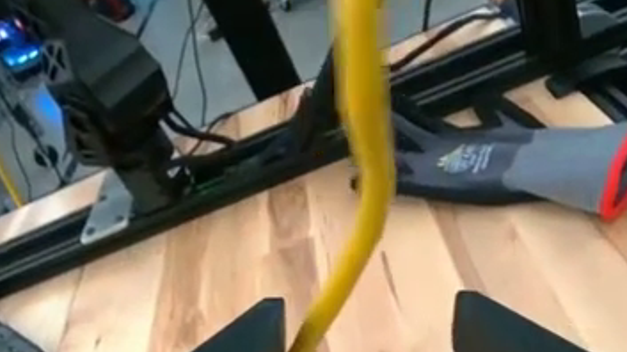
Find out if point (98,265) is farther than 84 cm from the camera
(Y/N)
N.
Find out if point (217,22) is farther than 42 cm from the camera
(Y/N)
Y.
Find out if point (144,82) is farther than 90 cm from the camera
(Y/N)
N.
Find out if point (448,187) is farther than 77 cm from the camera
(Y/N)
N.
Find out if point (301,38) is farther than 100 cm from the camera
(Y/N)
Y.
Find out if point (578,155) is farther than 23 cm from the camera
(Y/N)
Y.
